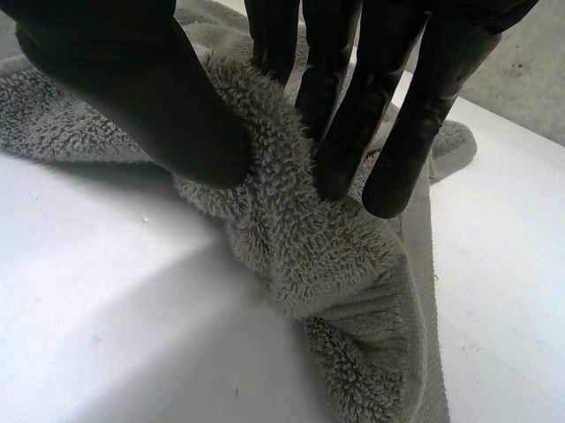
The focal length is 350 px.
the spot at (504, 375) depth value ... 157 mm
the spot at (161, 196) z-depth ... 172 mm
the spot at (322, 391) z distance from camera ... 123 mm
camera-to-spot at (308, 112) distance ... 143 mm
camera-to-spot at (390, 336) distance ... 118 mm
